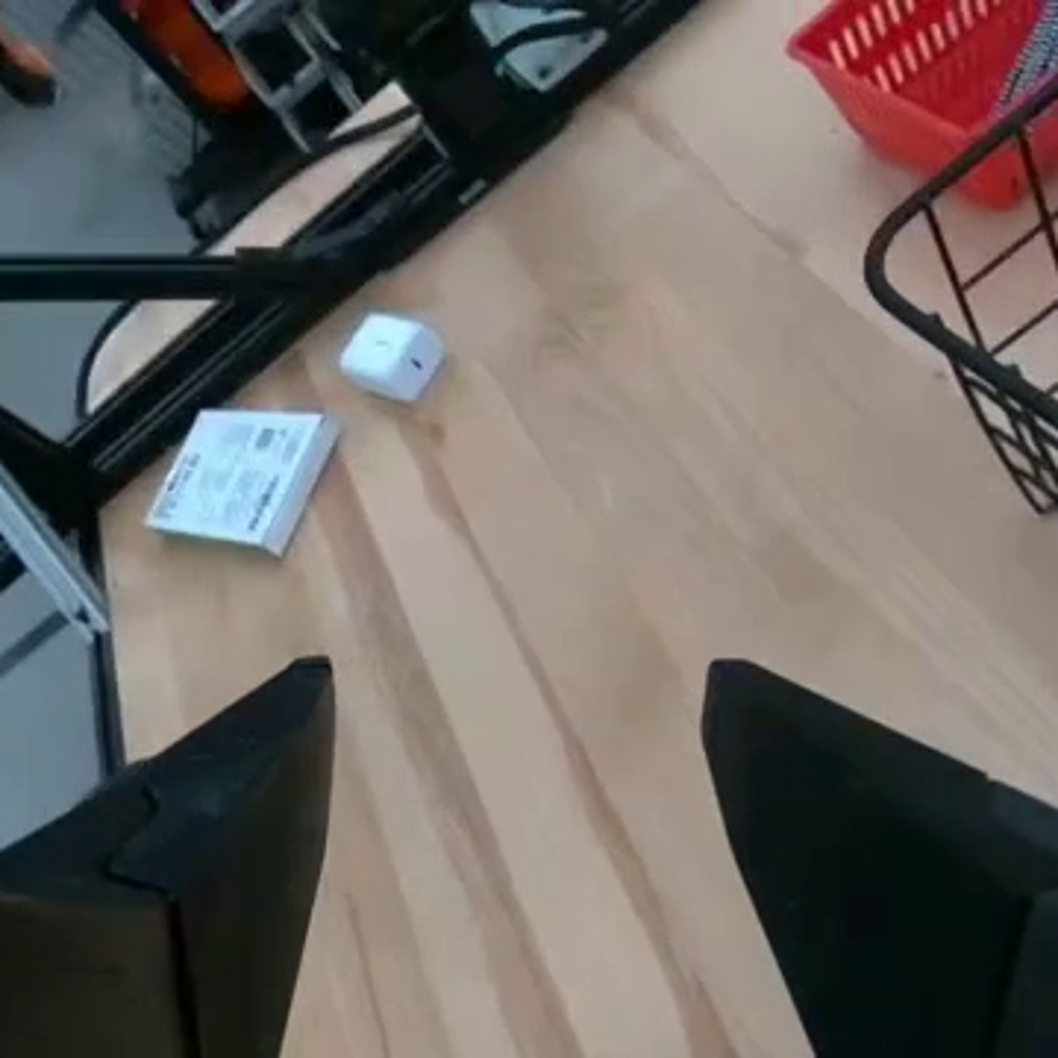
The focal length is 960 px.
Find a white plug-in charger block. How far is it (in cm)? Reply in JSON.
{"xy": [395, 351], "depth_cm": 50.6}
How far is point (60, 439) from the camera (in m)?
0.68
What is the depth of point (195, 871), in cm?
6.2
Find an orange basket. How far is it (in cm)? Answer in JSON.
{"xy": [909, 60], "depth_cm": 41.4}
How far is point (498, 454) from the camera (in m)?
0.47
